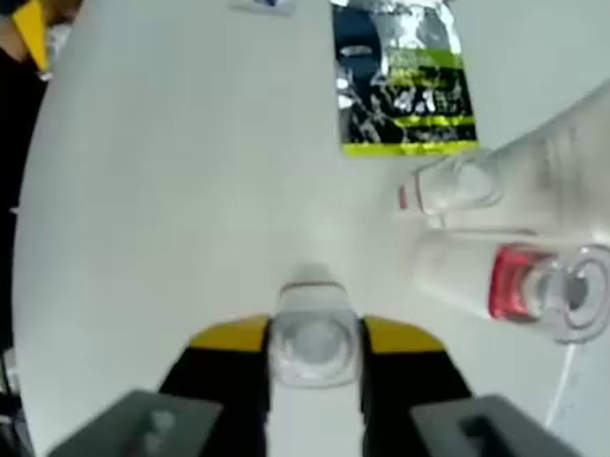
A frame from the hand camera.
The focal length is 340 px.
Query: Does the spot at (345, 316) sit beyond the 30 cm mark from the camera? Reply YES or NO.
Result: NO
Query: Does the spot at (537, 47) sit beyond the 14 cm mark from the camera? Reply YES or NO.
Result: YES
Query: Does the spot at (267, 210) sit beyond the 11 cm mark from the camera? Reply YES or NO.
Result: YES
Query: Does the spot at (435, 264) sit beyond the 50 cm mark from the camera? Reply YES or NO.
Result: NO
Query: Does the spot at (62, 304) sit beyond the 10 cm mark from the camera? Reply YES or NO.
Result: YES
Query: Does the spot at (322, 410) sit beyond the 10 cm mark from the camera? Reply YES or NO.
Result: YES
